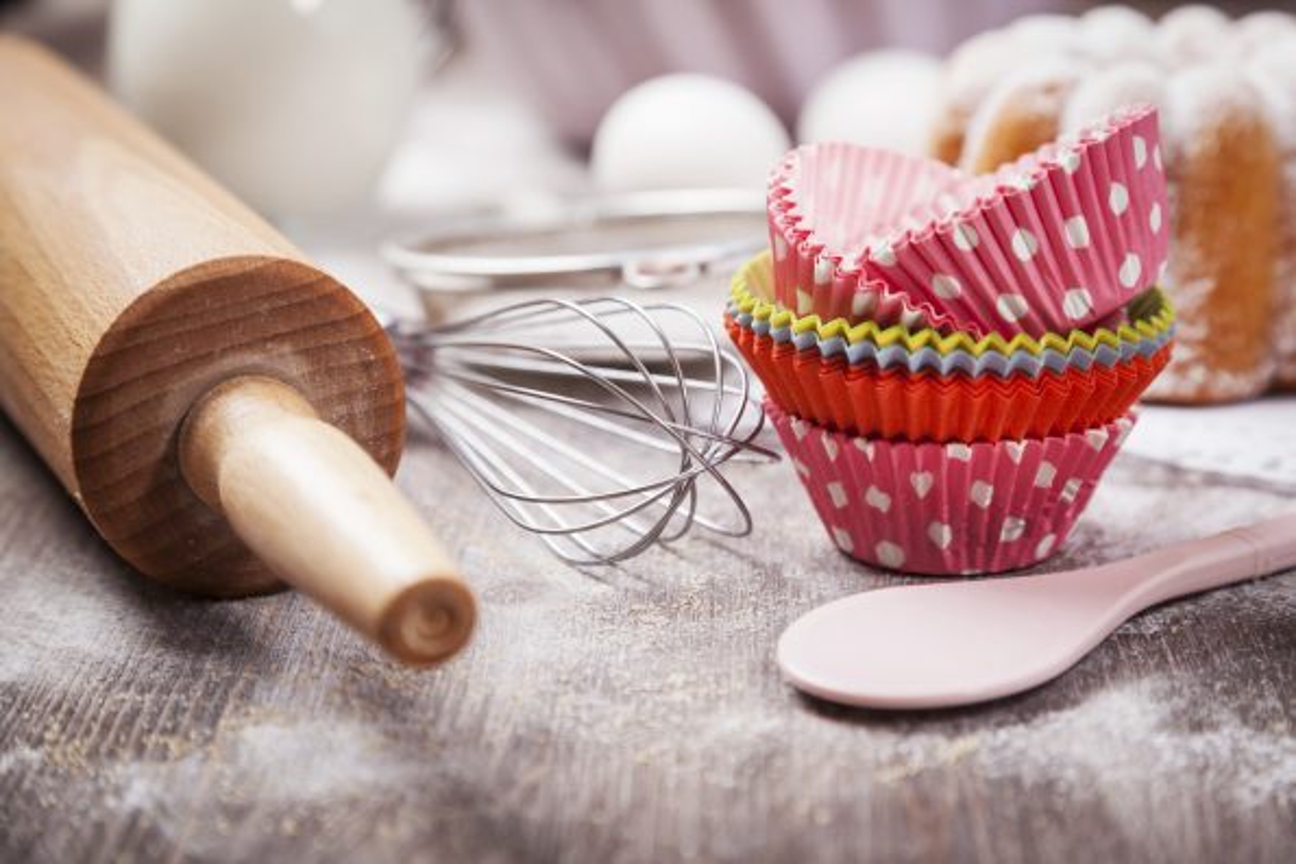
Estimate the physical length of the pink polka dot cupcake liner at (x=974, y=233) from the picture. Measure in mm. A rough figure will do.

64 millimeters

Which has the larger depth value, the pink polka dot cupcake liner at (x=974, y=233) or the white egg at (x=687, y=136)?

the white egg

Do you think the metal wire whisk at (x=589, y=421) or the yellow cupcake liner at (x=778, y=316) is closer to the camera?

the yellow cupcake liner

